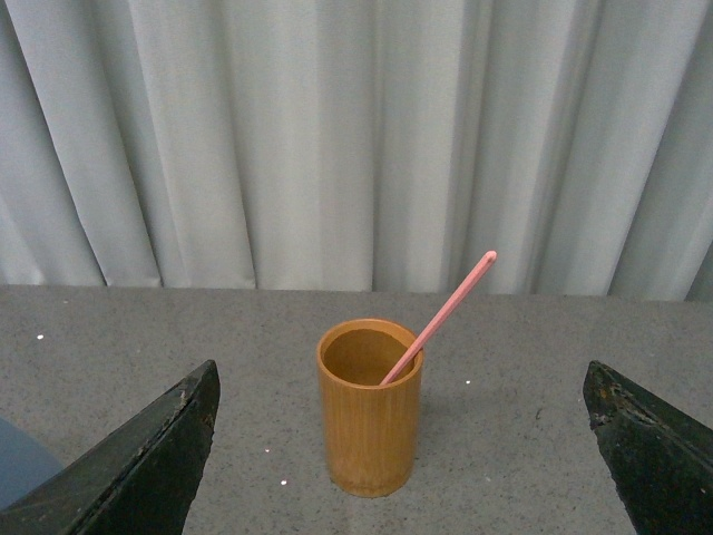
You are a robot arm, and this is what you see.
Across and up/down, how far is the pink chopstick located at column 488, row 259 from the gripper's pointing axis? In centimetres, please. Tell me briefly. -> It's 7.9 centimetres right and 7.1 centimetres down.
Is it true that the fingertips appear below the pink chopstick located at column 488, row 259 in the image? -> Yes.
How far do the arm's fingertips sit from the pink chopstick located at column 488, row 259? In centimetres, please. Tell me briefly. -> roughly 21.4 centimetres
